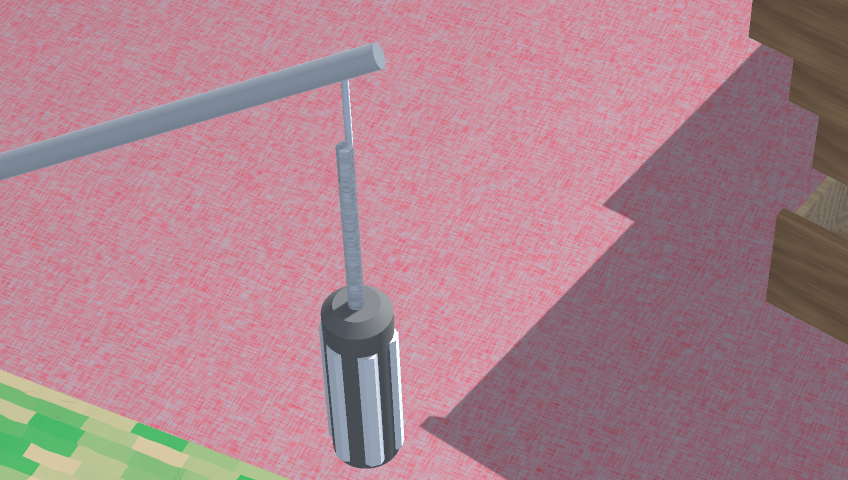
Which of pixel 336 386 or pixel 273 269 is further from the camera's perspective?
pixel 273 269

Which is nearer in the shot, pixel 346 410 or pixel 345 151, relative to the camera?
pixel 345 151

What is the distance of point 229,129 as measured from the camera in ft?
8.02

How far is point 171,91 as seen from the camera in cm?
248.9

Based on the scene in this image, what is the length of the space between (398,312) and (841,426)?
459 millimetres

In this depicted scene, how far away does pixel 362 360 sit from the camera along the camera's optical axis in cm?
54.5

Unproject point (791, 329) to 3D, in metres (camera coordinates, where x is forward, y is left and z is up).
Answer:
(2.229, -0.371, -0.090)

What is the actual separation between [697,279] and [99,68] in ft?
2.41

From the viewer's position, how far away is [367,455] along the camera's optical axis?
0.57 meters

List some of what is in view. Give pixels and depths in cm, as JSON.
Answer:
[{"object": "screwdriver", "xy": [360, 349], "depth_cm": 54.3}]

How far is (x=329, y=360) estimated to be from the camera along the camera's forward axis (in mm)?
549

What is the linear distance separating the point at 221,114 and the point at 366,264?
1808 millimetres

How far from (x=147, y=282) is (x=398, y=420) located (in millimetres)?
1746

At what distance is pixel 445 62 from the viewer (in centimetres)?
250.9

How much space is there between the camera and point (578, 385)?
2188 millimetres

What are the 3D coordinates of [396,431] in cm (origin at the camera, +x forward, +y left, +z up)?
(57.5, 0.7, -5.0)

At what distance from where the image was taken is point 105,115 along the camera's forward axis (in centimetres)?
246.5

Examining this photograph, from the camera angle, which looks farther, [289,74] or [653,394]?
[653,394]
